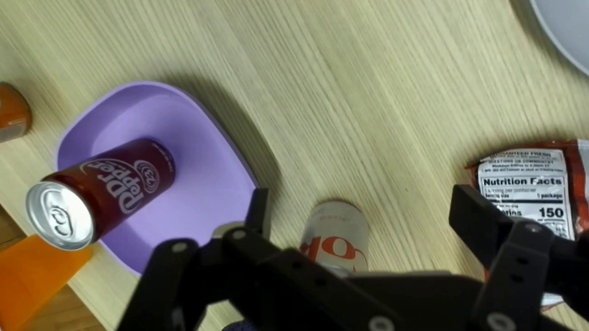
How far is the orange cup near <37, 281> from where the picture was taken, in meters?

0.323 m

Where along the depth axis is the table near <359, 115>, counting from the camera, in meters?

0.273 m

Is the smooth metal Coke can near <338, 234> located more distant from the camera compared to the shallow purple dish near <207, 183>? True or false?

False

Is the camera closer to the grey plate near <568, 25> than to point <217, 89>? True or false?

True

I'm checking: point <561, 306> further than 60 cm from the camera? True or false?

False

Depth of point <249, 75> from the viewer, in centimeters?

28.0 cm

